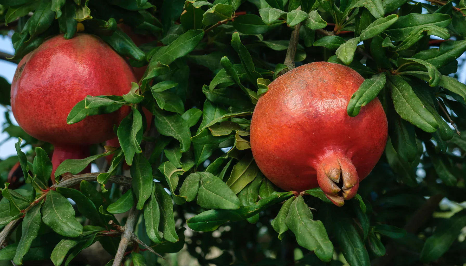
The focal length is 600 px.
Out of the spot at (152,215) and the glossy green leaf @ (309,230), which is closer in? The glossy green leaf @ (309,230) is closest.
Tell me the distance between the camera and the green leaf @ (233,215). (Unit: centimetres) That's 38.4 centimeters.
I want to know how far the red pomegranate fruit @ (65,89) is from the camera. (Unit: centimetres) Approximately 42.6 centimeters.
Which one is more distant from the lens: the spot at (372,125) or the spot at (92,66)? It would be the spot at (92,66).
Is the camera more than 30 centimeters away from the brown twig @ (291,49)? (Y/N) Y
Estimate the camera's range to the spot at (81,137). (Unit: centimetres) Looks like 44.1 centimeters.
what's the real distance the green leaf @ (233,215) to the brown twig @ (291,49)
(Unit: centimetres) Just about 13.1 centimeters.
